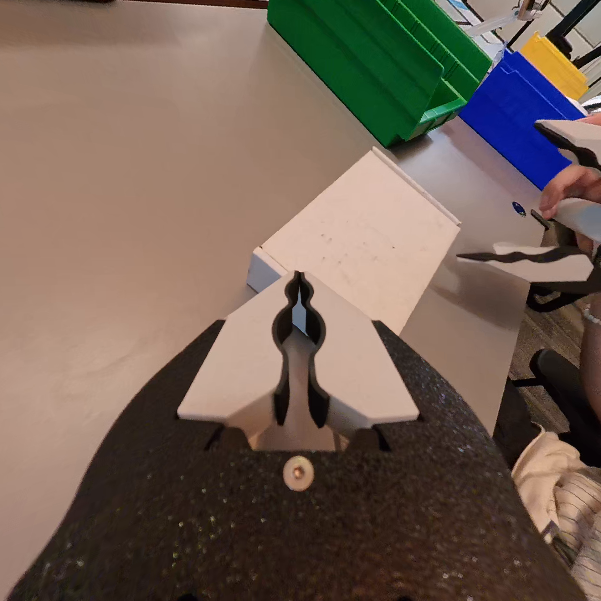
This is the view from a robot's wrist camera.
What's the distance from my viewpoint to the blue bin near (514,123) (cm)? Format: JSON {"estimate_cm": 52.0}
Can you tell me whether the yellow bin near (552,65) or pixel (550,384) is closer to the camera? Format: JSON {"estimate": "pixel (550,384)"}
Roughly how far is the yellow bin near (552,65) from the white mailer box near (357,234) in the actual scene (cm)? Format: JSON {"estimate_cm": 140.8}
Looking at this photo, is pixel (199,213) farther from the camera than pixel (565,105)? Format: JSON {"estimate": false}
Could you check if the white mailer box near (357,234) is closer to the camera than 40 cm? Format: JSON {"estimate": true}
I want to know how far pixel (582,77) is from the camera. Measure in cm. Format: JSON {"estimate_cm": 96.6}
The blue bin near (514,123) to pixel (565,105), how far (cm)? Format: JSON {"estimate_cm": 22.2}
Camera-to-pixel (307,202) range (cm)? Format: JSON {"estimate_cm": 26.1}
